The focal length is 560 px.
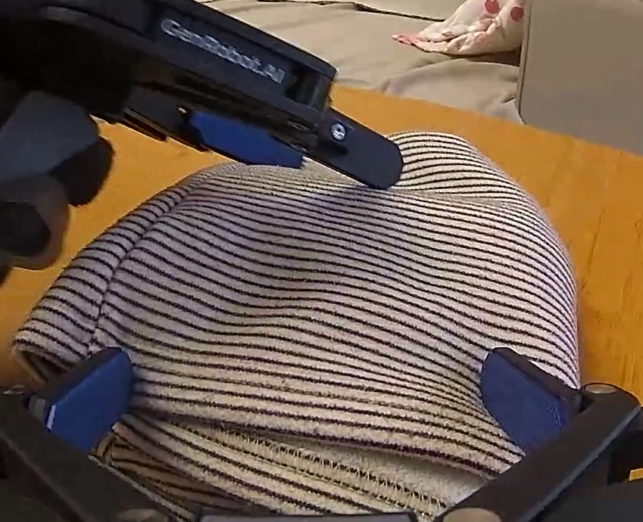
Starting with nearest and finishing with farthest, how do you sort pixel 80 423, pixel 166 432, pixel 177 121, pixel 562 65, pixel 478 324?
pixel 80 423 → pixel 166 432 → pixel 478 324 → pixel 177 121 → pixel 562 65

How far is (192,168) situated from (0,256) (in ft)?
0.809

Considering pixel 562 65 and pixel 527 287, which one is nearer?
pixel 527 287

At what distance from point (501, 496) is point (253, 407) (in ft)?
0.227

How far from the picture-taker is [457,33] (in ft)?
3.086

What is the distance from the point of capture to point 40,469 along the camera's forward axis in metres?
0.066

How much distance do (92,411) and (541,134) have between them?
450 mm

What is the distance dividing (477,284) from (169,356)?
92 millimetres

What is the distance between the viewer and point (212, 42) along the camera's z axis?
0.126 meters

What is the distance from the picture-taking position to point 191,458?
11.9 centimetres

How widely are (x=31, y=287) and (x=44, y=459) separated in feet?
0.739

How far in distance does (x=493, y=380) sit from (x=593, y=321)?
0.161 m

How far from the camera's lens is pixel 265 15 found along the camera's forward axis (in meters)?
1.189

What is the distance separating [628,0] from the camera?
58.8 cm

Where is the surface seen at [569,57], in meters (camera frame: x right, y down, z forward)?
(0.329, -0.263, 0.666)

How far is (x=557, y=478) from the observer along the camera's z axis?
0.214ft

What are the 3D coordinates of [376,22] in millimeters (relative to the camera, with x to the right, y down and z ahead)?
(123, -518, 1159)

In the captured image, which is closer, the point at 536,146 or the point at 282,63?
the point at 282,63

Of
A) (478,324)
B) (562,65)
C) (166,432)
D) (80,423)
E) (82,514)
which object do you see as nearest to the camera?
(82,514)

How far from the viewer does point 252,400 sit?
12.3 cm

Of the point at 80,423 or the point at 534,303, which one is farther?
the point at 534,303

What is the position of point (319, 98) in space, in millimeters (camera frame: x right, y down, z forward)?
(0, -42, 145)

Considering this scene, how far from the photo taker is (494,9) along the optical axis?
35.28 inches
